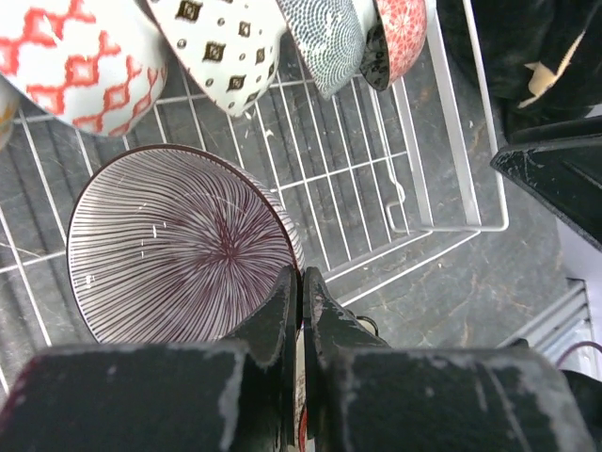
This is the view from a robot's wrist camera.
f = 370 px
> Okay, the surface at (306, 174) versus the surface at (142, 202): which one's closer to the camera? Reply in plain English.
Should be the surface at (142, 202).
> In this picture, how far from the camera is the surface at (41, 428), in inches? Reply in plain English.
Around 1.2in.
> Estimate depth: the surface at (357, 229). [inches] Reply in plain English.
It's about 16.0in away.
